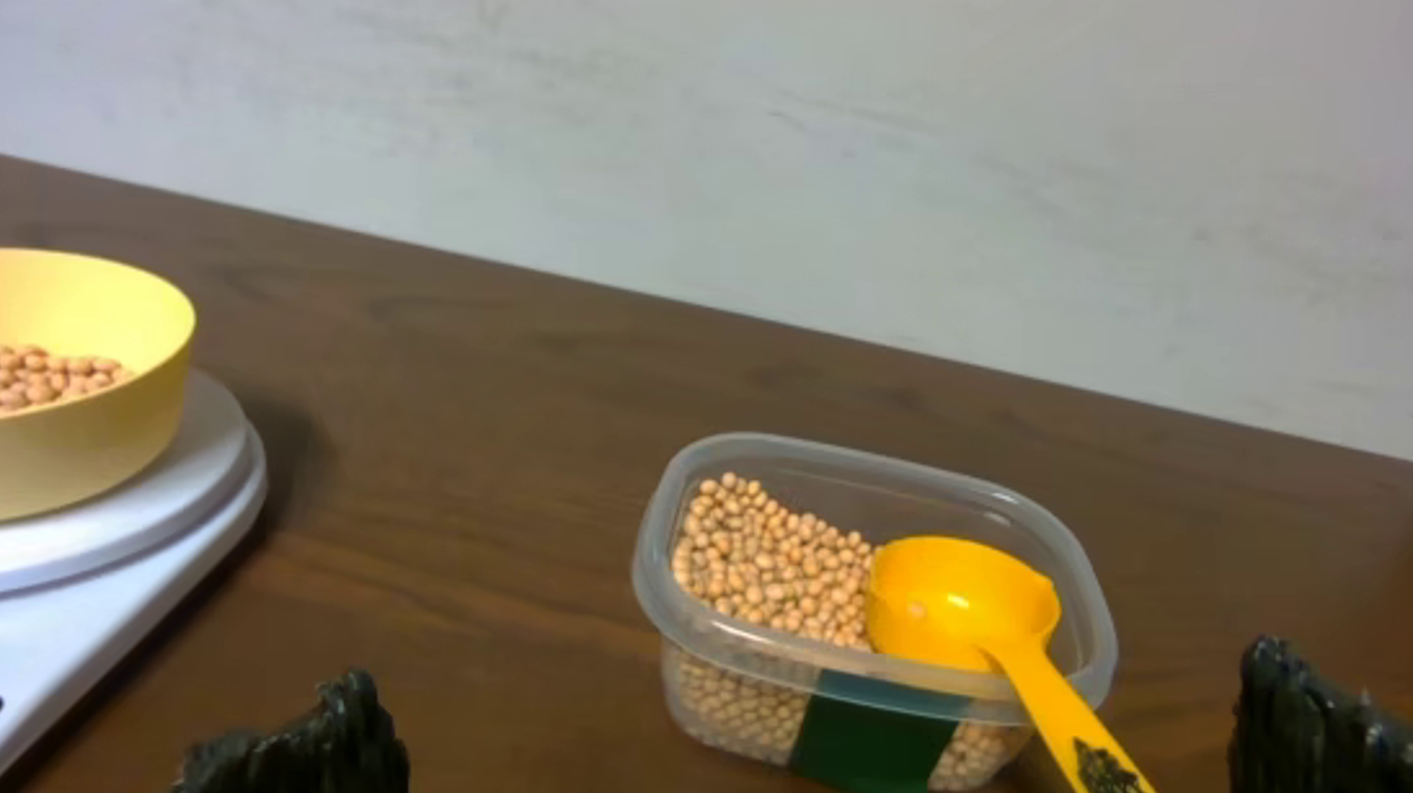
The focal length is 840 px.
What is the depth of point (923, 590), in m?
0.294
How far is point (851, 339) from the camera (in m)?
0.620
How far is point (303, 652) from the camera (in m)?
0.288
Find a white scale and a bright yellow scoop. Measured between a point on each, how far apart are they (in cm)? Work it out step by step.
White scale: pixel (89, 569), depth ~ 26.3 cm
Bright yellow scoop: pixel (967, 608), depth ~ 28.4 cm
Difference in the image plane ~ 28.3 cm
Depth difference = 28.4 - 26.3 = 2.1 cm
Total distance = sqrt(difference in the image plane**2 + depth difference**2) = sqrt(28.3**2 + 2.1**2) = 28.4 cm
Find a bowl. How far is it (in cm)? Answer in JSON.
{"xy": [71, 303], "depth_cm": 30.6}
